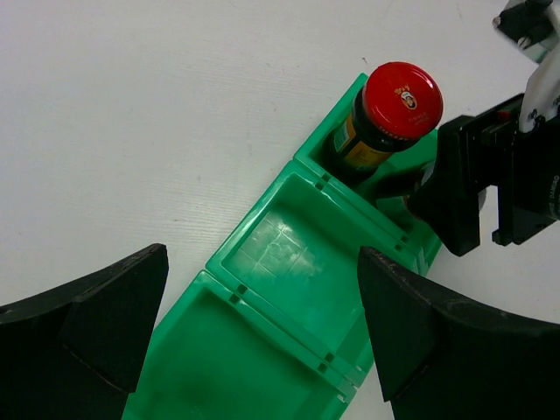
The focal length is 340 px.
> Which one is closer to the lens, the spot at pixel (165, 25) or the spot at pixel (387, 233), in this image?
The spot at pixel (387, 233)
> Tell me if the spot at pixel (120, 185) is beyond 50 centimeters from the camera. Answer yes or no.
No
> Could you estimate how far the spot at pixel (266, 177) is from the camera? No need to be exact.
38 centimeters
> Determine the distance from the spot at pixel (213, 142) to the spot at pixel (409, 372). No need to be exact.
33 centimeters
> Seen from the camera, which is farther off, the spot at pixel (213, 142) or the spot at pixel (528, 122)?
The spot at pixel (213, 142)
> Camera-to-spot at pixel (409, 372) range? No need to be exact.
9 centimeters
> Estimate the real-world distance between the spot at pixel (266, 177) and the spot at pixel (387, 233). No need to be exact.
14 centimeters
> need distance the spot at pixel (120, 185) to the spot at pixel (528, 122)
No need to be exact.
34 centimeters
